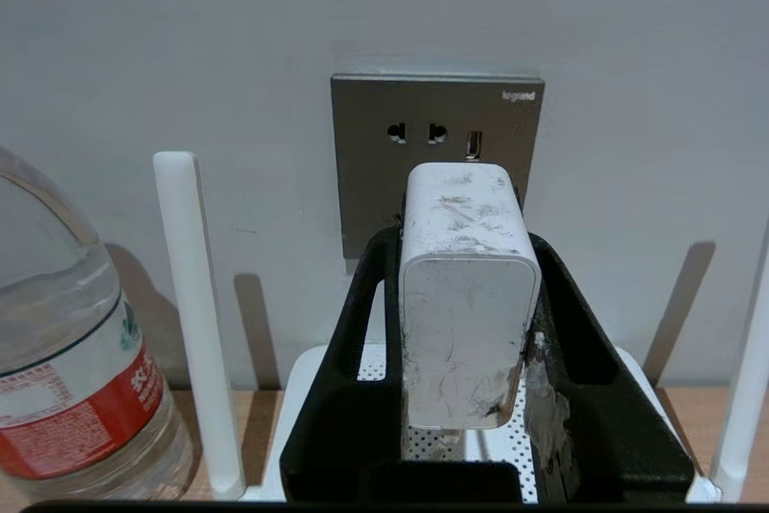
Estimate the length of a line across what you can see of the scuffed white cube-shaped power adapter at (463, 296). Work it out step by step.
Real size ≈ 3.0 cm
Opposite edges: (399, 296), (538, 296)
Size in the image = 538 − 399 = 139 px
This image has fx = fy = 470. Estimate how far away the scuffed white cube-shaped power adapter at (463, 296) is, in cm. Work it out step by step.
Distance = focal length × real size ÷ size in the image = 470 × 3.0 ÷ 139 = 10.1 cm
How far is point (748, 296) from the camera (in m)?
0.26
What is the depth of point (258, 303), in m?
0.25
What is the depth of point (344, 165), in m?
0.20
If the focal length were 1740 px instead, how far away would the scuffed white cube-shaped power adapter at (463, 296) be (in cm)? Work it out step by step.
Distance = focal length × real size ÷ size in the image = 1740 × 3.0 ÷ 139 = 37.6 cm
